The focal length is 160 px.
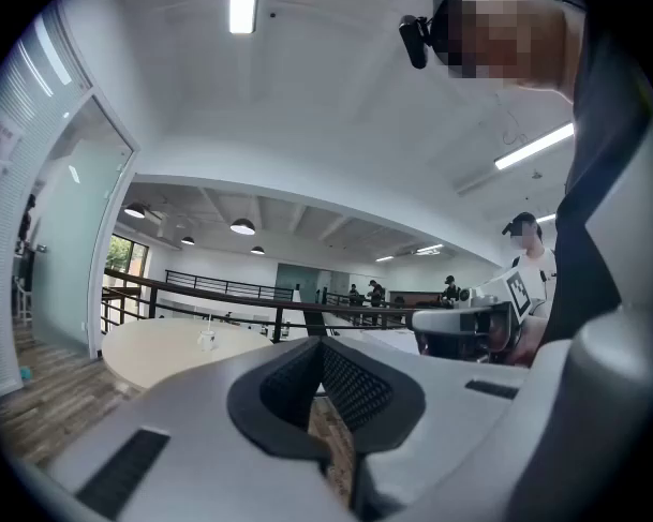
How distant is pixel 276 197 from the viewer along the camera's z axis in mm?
1773

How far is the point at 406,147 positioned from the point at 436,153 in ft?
1.87

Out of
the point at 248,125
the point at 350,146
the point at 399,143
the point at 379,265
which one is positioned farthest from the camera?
the point at 379,265

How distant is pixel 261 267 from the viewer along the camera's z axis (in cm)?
694.5

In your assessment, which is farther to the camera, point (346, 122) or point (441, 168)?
point (441, 168)

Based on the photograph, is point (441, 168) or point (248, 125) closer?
point (248, 125)

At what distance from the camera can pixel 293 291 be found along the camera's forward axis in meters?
7.10

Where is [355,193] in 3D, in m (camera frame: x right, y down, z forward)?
(0.371, -0.862, 1.962)

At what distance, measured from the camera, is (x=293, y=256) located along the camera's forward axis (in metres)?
7.31

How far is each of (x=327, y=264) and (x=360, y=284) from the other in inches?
73.95

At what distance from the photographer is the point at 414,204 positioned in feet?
7.67

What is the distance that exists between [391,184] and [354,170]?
0.65 meters

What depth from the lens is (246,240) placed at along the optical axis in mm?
6752

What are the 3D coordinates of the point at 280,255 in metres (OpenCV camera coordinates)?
(-2.090, -0.245, 7.155)

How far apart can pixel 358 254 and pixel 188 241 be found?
24.801 feet

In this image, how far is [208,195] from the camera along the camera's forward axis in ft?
12.71

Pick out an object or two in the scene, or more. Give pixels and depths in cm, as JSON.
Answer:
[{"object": "cup", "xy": [206, 340], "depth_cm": 67.3}]

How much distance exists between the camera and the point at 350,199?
6.256 feet
